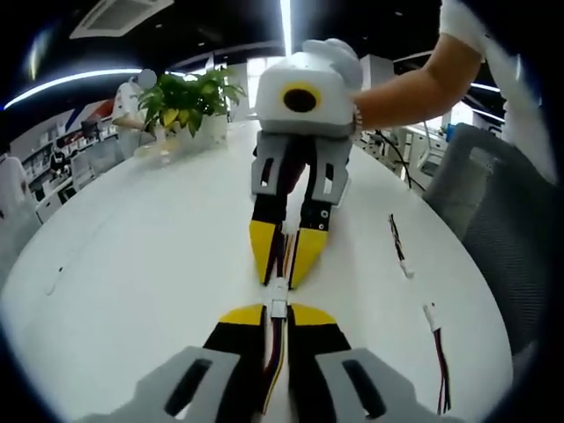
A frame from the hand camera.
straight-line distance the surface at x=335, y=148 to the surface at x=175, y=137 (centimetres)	54.2
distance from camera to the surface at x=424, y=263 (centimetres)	14.5
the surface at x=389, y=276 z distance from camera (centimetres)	14.1
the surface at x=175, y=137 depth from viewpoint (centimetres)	48.4
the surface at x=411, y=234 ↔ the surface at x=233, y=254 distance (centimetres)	20.4
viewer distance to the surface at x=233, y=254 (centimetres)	17.5
